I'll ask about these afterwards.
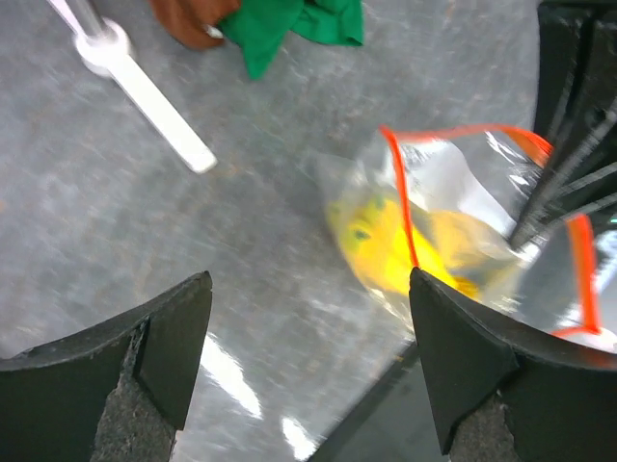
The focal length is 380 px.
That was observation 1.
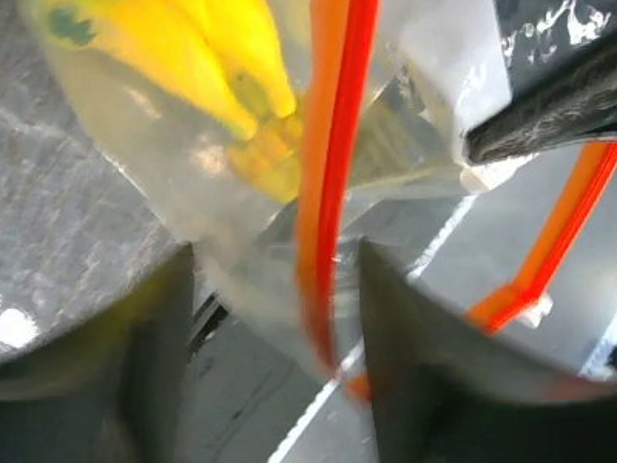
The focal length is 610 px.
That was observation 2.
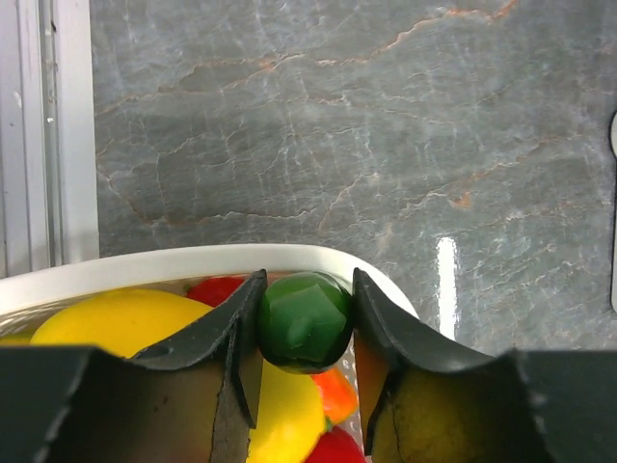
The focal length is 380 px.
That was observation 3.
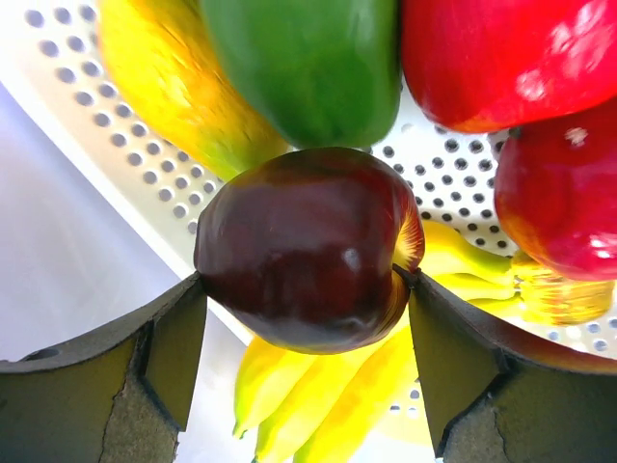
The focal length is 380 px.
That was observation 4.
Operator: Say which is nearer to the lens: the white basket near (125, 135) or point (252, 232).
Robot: point (252, 232)
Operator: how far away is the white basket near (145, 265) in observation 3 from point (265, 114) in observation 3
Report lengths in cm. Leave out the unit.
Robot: 14.0
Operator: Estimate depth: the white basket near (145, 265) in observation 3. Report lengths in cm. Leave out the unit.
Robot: 14.7
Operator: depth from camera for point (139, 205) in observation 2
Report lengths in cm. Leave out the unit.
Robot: 33.7
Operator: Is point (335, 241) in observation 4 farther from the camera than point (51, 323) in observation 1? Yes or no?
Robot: No
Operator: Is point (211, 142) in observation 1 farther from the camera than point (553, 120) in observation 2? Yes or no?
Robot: Yes
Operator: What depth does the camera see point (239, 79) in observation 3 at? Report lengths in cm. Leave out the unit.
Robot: 24.1
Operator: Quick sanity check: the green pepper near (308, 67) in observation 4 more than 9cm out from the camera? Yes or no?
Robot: Yes
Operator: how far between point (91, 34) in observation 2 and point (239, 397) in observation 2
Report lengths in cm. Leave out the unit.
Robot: 25.8
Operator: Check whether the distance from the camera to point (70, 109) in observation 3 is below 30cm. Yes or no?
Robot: Yes
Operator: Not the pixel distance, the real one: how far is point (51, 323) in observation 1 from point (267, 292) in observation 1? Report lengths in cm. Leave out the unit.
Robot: 23.1
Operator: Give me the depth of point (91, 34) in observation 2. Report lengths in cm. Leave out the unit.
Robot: 27.7
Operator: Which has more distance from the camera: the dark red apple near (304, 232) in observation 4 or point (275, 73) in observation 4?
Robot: point (275, 73) in observation 4
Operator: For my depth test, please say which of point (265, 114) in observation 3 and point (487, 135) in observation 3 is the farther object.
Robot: point (487, 135) in observation 3
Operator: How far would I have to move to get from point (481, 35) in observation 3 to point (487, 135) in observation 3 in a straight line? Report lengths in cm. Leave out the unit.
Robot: 8.1
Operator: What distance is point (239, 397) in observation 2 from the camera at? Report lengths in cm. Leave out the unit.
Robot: 42.2
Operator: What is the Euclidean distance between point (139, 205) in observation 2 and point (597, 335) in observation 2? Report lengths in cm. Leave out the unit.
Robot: 61.1
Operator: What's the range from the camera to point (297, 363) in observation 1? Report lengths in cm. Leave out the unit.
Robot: 43.4
